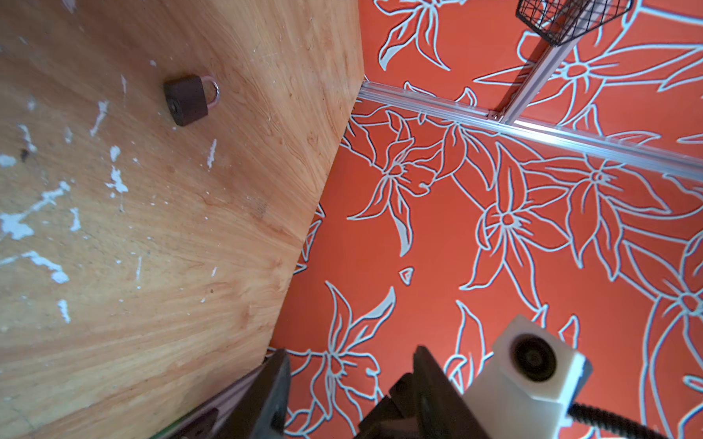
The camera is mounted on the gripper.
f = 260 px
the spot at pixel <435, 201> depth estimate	69 cm
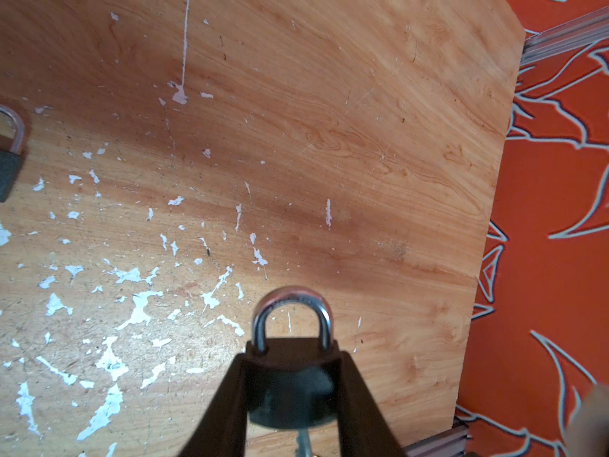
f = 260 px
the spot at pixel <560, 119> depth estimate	51 cm
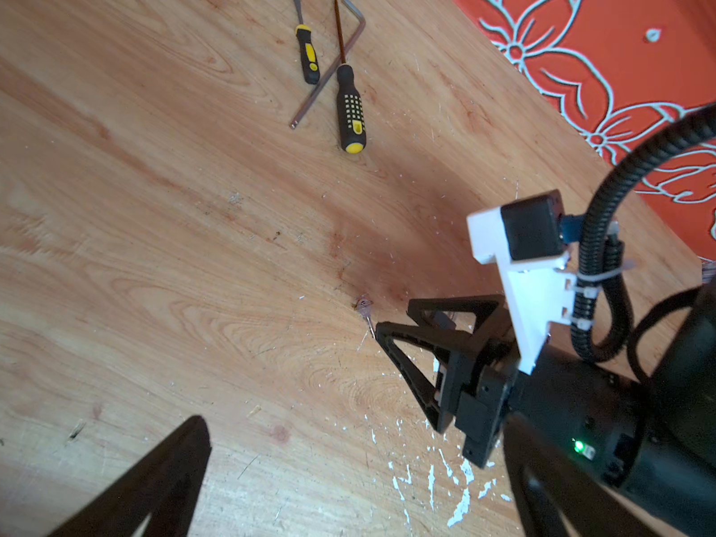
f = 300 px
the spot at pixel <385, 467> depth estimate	30 cm
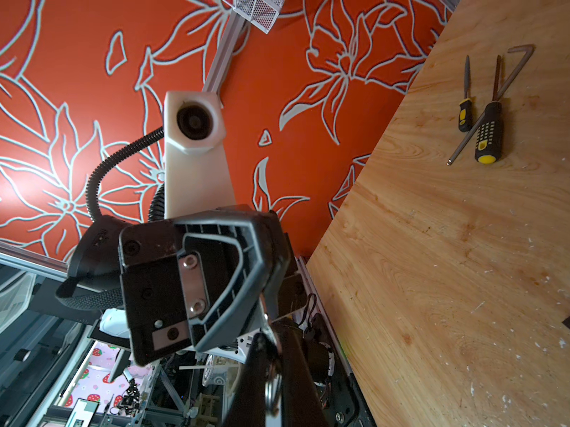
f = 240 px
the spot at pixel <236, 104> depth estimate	58 cm
